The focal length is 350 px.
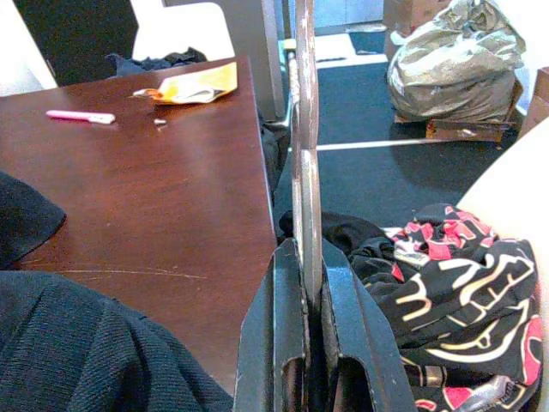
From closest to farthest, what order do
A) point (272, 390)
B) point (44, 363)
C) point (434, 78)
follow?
point (272, 390)
point (44, 363)
point (434, 78)

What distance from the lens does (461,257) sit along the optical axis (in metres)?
0.335

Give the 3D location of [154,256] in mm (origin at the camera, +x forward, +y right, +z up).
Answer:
(260, -88, -40)

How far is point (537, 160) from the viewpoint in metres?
0.344

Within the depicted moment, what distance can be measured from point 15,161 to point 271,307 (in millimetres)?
484

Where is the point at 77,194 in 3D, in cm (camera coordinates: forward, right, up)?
(34.6, -19.5, 0.7)

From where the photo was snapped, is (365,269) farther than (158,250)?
Yes

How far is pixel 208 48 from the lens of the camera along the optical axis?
94.3 centimetres

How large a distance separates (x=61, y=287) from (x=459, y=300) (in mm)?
311

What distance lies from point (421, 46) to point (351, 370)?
5.560 ft

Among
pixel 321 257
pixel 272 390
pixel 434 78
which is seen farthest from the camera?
pixel 434 78

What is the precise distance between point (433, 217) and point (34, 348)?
1.508ft

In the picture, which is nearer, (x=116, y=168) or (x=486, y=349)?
(x=486, y=349)

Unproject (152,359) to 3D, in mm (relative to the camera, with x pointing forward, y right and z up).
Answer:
(145, -51, -66)

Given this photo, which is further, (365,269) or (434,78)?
(434,78)

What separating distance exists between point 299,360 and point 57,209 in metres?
0.314

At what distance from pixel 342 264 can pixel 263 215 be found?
0.646ft

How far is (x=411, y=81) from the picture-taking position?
143.6 cm

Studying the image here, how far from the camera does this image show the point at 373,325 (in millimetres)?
73

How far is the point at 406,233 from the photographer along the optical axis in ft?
1.406

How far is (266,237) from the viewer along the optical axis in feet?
0.857

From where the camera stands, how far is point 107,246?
27.6 cm

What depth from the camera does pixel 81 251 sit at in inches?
10.82
